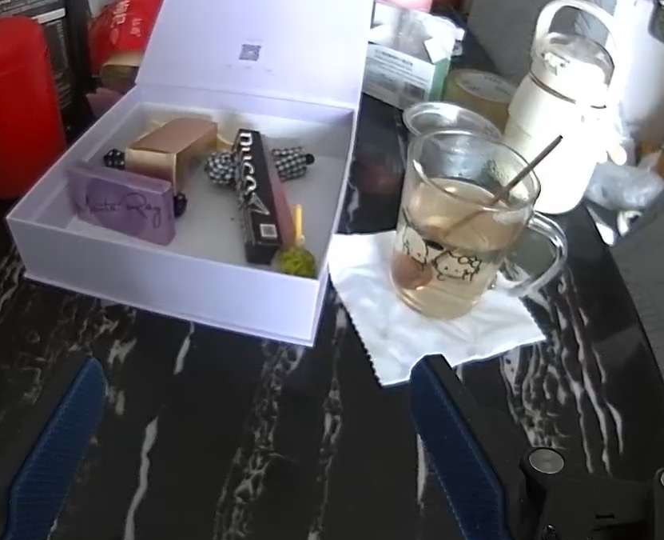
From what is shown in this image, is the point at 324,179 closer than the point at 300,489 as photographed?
No

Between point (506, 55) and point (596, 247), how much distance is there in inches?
19.01

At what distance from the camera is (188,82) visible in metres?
0.432

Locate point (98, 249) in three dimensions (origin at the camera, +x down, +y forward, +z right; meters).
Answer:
(-0.011, 0.285, -0.146)

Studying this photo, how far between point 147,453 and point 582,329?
1.044 ft

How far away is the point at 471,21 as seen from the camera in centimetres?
88.2

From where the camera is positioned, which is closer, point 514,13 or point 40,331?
point 40,331

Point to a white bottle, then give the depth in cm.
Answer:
(563, 111), 36.9 cm

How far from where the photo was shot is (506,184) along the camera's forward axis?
31.3 centimetres

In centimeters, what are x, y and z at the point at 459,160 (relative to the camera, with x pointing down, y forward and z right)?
(-7.2, 32.3, 8.9)

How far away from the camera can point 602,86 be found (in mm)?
351

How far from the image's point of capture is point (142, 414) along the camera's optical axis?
0.265 m

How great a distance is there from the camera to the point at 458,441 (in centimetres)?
9.3

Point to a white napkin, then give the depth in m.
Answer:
[436,319], 0.338 m

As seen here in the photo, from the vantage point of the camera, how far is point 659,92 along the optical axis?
172.7 cm

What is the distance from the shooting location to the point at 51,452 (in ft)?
0.258

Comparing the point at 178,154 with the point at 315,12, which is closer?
the point at 178,154

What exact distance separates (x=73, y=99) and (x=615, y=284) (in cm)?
57.3

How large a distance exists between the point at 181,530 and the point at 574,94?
1.366 feet
